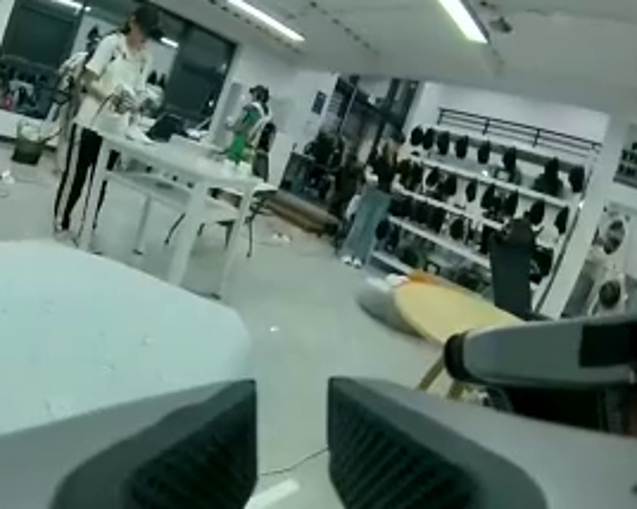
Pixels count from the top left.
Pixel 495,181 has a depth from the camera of 351.6 centimetres.
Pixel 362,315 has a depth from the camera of 281.8 centimetres.
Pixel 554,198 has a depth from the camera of 317.7 centimetres.
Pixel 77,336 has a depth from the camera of 42.8 centimetres.
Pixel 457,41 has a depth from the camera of 359.0 centimetres.
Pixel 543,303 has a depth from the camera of 348.3 centimetres.
